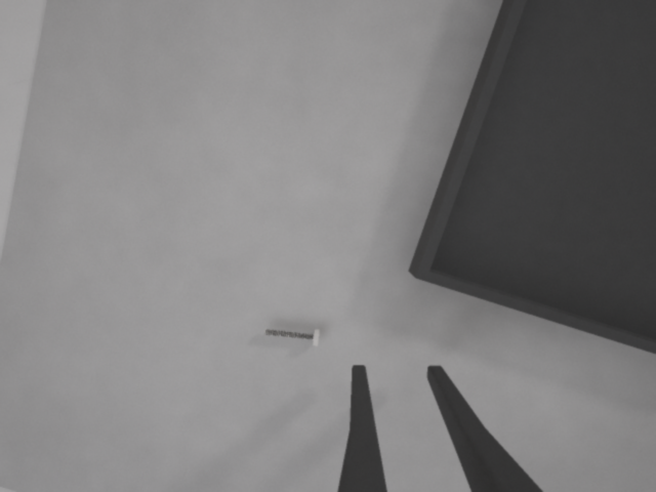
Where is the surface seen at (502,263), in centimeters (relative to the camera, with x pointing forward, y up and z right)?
(14.7, -0.8, 7.6)

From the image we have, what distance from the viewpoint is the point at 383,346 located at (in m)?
0.157

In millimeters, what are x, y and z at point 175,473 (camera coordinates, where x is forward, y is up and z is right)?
(170, -115, -77)

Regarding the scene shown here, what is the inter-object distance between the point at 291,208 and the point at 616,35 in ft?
0.488

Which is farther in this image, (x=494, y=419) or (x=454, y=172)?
(x=494, y=419)

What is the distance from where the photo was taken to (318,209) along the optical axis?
0.494 feet

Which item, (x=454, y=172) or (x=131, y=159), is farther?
(x=131, y=159)

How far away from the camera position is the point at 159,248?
0.156 meters

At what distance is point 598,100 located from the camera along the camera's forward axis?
13.7cm

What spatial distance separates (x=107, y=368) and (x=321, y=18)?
189 millimetres

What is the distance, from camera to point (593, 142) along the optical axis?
5.48 inches

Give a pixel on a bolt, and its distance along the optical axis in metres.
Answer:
(294, 334), 0.153 metres

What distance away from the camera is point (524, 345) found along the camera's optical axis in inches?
6.06

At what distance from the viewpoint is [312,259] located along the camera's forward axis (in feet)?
0.504

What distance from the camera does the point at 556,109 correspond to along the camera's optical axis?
5.44 inches

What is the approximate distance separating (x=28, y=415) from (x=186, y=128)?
0.165 meters

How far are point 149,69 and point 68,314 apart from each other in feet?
0.397

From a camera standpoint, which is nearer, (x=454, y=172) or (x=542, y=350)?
(x=454, y=172)

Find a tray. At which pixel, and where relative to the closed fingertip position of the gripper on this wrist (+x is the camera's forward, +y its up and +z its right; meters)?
[556, 171], offset (-0.004, 0.086, 0.066)
